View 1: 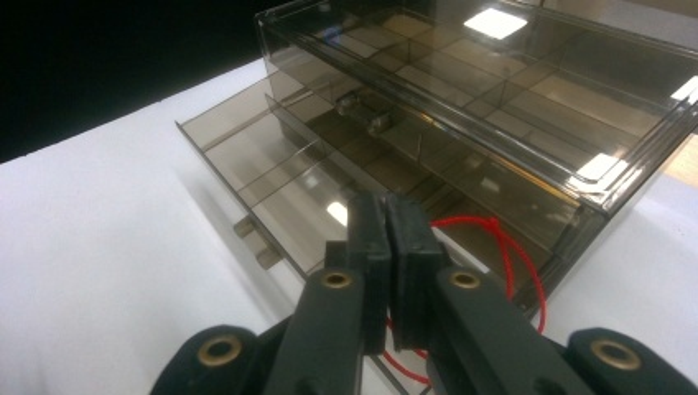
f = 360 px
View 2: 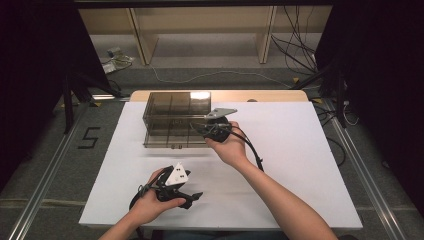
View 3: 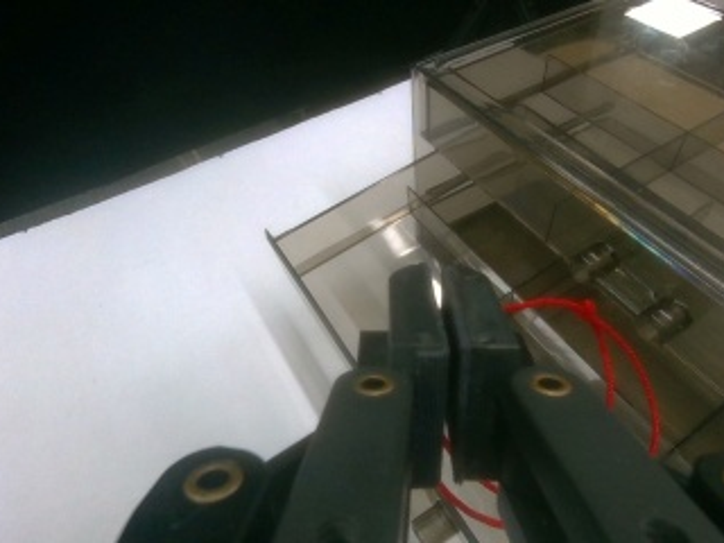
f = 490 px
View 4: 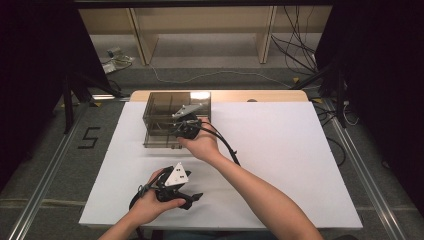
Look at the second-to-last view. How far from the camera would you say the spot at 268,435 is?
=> 215 millimetres
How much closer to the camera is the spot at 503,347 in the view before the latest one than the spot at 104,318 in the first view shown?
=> 142 millimetres
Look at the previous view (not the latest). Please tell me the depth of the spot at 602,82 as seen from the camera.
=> 236 millimetres
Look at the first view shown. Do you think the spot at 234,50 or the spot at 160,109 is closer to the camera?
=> The spot at 160,109
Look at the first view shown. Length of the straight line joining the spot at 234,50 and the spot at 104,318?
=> 377 millimetres
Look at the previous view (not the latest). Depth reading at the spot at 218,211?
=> 308 millimetres
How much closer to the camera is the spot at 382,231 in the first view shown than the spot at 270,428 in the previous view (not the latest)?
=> 131 millimetres
